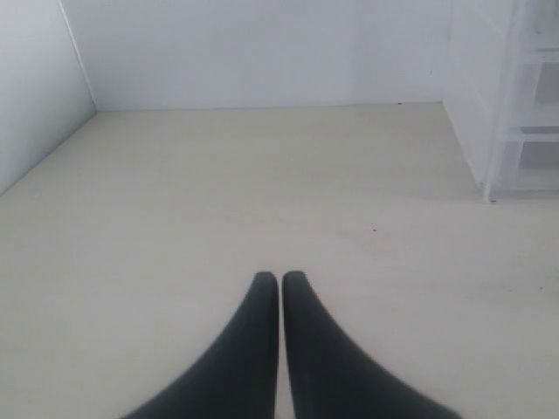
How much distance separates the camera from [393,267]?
38.2cm

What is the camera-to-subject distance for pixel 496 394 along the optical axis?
279mm

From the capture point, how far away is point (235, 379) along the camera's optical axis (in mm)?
68

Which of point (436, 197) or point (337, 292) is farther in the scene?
point (436, 197)

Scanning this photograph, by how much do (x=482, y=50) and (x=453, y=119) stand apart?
0.143 meters

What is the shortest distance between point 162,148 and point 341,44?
0.303 meters

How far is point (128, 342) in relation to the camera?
0.338 m

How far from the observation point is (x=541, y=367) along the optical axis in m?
0.292

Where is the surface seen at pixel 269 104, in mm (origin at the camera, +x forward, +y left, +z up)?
(699, 14, 140)

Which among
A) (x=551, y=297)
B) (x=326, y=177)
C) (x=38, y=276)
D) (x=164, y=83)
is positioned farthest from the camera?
(x=164, y=83)

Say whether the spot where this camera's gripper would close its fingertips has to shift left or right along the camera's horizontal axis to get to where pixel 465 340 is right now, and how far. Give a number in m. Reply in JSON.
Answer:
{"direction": "right", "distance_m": 0.134}

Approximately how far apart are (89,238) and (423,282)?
1.097ft

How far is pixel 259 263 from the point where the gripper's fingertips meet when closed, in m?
0.284

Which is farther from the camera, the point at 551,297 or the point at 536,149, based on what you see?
the point at 536,149

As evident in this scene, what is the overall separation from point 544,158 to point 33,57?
2.134 feet

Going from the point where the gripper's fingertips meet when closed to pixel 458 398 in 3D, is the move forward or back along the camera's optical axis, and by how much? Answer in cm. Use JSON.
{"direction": "forward", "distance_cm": 15.9}

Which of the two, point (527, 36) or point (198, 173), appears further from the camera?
point (198, 173)

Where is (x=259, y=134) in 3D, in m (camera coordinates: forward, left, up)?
(0.632, 0.026, 0.081)

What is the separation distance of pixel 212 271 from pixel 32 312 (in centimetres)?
15.6

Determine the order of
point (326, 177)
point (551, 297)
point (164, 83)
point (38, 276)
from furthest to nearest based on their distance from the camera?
point (164, 83) → point (326, 177) → point (38, 276) → point (551, 297)

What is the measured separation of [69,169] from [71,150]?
63 millimetres

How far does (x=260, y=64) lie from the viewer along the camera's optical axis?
26.17 inches

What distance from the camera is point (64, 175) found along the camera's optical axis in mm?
580

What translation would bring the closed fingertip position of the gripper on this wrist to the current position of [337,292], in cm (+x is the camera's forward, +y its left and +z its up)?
(24.2, -4.9, -5.5)

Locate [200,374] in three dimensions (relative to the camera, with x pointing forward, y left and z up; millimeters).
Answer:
(70, 13, -30)

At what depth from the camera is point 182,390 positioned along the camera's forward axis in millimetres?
65

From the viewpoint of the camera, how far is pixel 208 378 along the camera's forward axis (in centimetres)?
6.9
